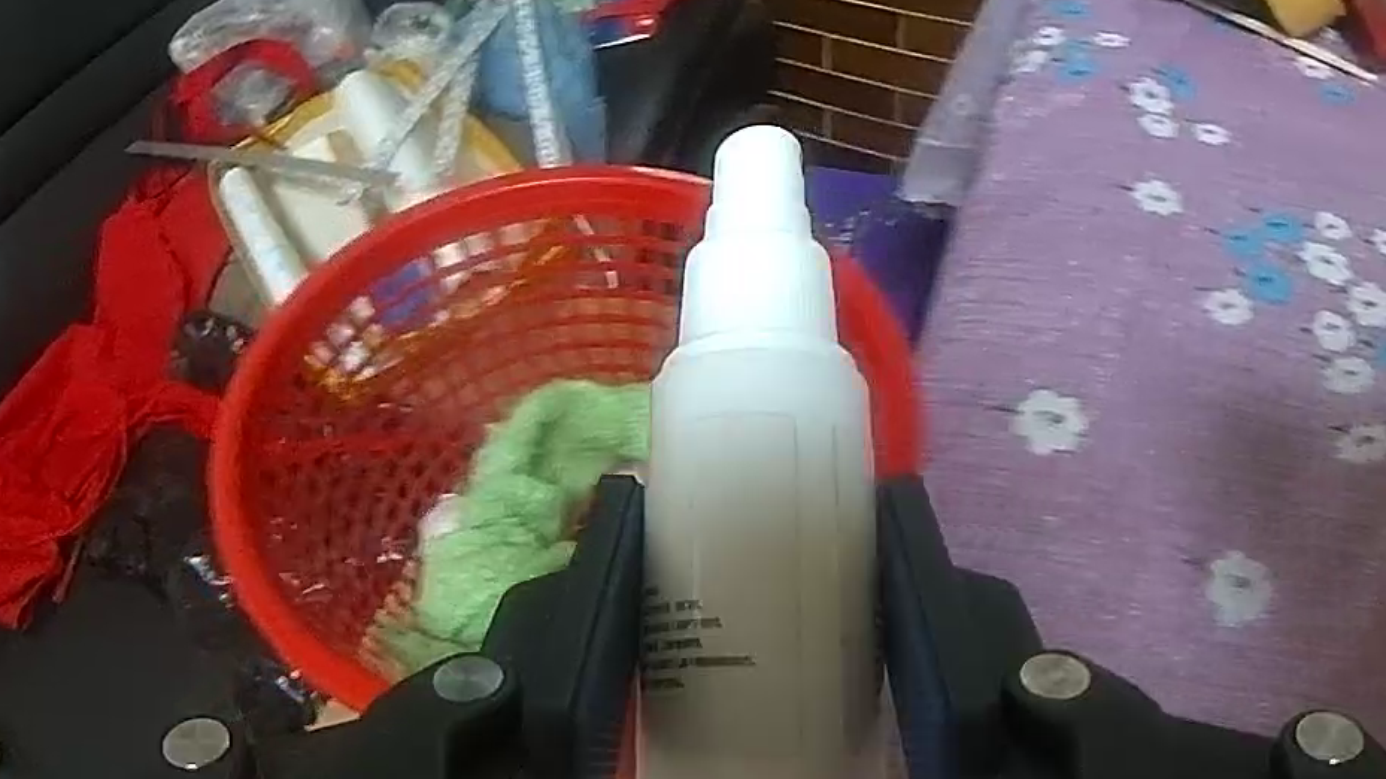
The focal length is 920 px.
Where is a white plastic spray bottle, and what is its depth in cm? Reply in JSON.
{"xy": [764, 678], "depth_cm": 9.4}
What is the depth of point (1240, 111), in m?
0.42
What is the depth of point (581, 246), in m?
0.34
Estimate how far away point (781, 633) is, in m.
0.10
